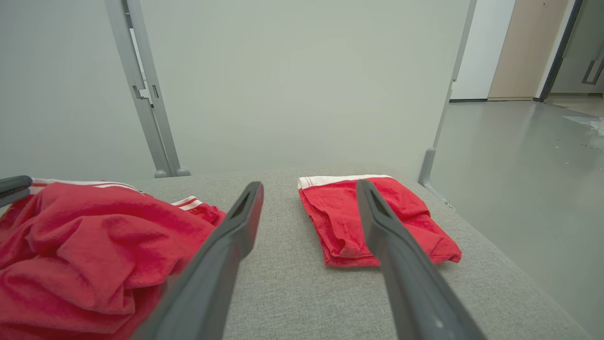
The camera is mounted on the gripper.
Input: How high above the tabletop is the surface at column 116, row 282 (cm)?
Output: 7.0
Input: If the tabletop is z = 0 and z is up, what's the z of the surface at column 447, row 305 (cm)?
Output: 16.4
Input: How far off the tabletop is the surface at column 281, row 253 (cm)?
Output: 0.0
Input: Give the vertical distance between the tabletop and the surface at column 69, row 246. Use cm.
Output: 9.5
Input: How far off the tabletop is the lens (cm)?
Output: 21.6
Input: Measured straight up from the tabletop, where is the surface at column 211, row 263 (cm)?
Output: 16.0
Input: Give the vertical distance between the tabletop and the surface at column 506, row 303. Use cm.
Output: 0.0
